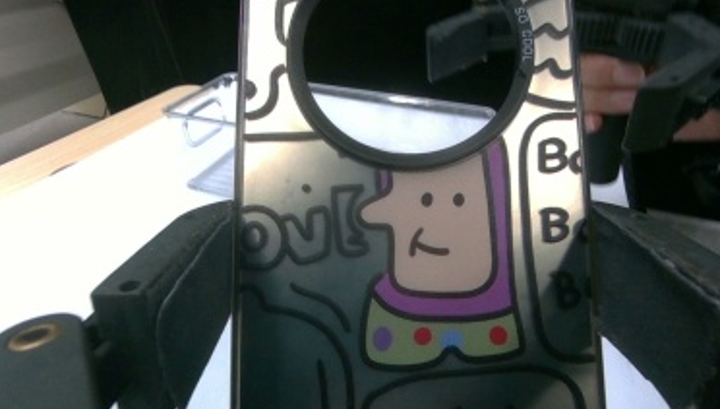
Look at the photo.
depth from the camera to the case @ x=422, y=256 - 8 cm
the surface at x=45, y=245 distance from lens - 31 cm
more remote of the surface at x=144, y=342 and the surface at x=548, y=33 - the surface at x=548, y=33
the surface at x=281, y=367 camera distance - 8 cm
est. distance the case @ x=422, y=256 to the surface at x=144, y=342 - 5 cm
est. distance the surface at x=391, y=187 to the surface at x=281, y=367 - 4 cm
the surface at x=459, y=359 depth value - 8 cm
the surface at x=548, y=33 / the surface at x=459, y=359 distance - 7 cm
